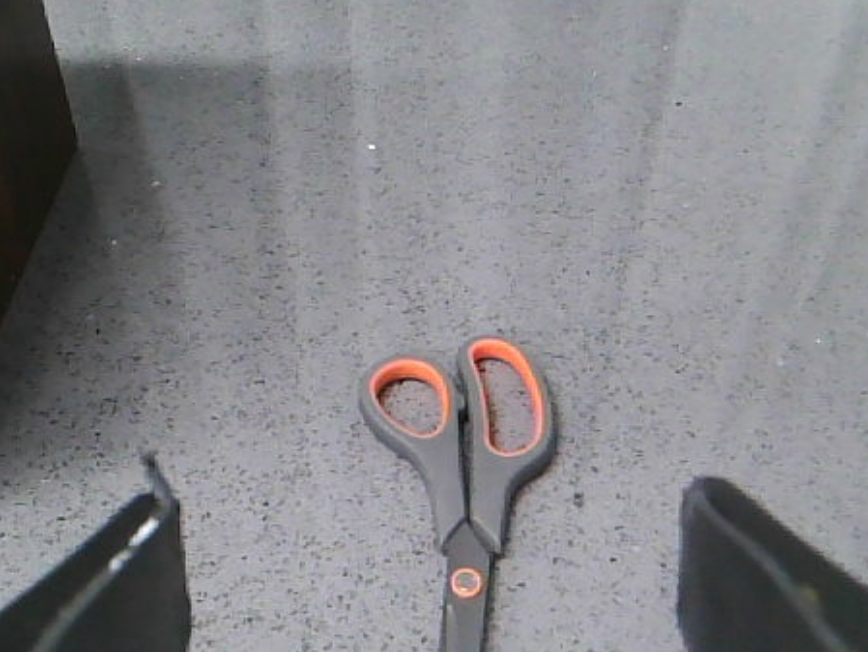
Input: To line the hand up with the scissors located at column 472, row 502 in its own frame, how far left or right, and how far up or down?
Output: It's 16 millimetres to the right and 119 millimetres down.
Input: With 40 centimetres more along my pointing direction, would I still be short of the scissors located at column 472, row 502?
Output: no
